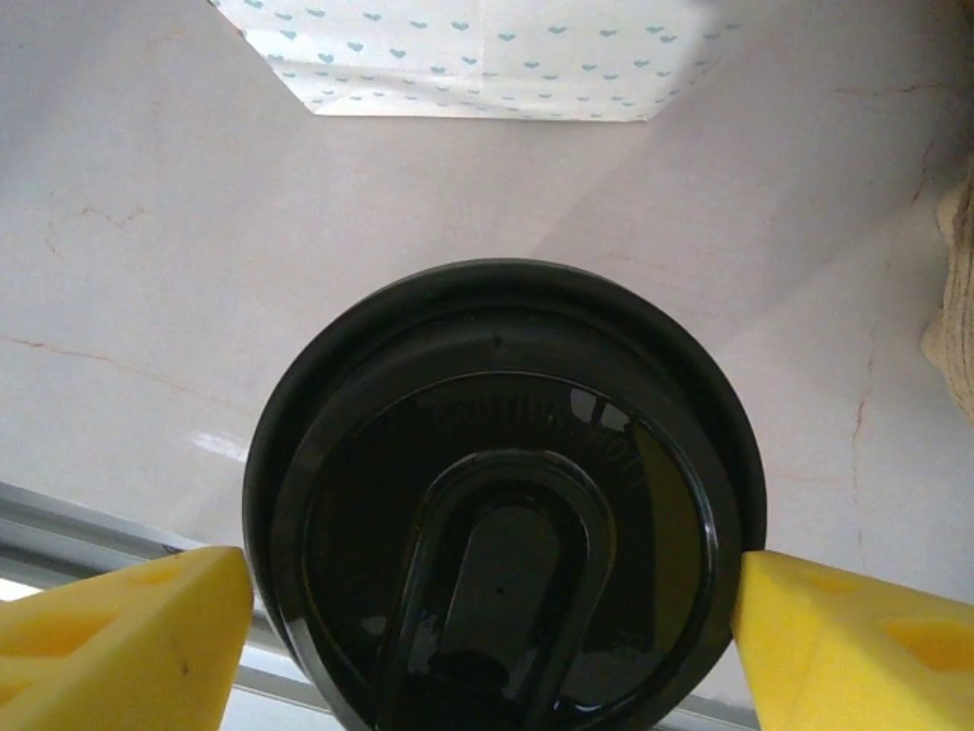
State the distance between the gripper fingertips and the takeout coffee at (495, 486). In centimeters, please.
1.7 centimeters.
